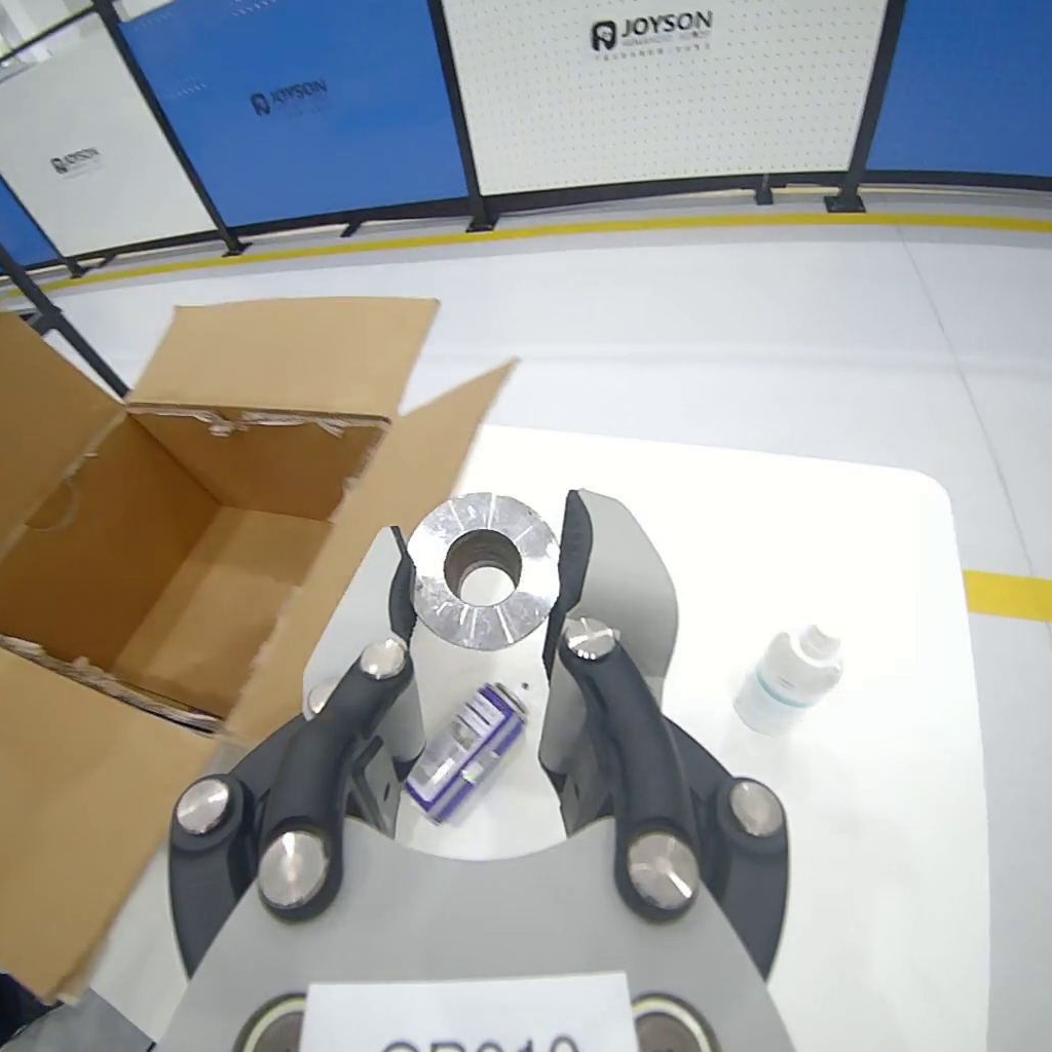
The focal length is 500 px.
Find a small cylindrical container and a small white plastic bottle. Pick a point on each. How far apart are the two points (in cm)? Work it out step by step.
Small cylindrical container: at (465, 754), depth: about 33.0 cm
Small white plastic bottle: at (789, 680), depth: about 28.1 cm
Difference in the image plane: about 19.9 cm
Depth difference = 33.0 - 28.1 = 4.9 cm
Straight-line distance = sqrt(difference in the image plane^2 + depth difference^2) = sqrt(19.9^2 + 4.9^2) = 20.5 cm
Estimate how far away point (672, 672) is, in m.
0.378
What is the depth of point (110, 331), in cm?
232.0
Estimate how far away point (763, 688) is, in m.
0.304
